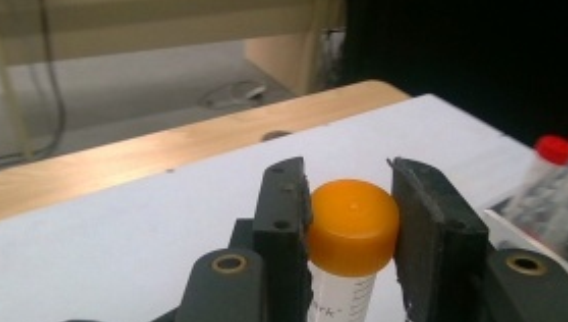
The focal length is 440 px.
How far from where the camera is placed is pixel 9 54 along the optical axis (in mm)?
1379

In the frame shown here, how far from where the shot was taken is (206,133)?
1.779 feet

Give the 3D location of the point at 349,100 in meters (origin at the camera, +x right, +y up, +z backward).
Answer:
(0.096, 0.087, -0.650)

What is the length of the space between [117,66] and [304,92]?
3.203 ft

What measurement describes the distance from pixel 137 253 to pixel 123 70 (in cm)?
210.3

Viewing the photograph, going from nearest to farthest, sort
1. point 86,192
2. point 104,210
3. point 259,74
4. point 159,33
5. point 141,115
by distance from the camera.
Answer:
point 104,210
point 86,192
point 159,33
point 141,115
point 259,74

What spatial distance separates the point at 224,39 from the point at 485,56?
0.967m

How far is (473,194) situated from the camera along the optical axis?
44.9 centimetres

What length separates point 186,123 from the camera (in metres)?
1.890

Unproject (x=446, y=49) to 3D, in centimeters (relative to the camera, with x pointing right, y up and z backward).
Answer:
(46.8, 31.7, -126.9)

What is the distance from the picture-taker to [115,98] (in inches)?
79.09

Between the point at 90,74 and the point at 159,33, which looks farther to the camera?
the point at 90,74

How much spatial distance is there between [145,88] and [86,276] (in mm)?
1912

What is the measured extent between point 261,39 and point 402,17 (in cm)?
106.4

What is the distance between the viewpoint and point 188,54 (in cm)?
250.5

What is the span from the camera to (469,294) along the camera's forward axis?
75 millimetres

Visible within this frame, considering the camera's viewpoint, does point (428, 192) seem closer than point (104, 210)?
Yes

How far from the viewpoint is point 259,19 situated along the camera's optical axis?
1762mm

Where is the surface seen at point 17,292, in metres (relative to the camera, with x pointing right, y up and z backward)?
(-0.186, -0.092, -0.309)

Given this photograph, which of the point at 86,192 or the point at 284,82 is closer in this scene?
the point at 86,192

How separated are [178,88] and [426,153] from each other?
180.5 cm

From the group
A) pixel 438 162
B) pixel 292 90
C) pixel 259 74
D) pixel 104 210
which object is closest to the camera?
pixel 104 210

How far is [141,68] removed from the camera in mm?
2301
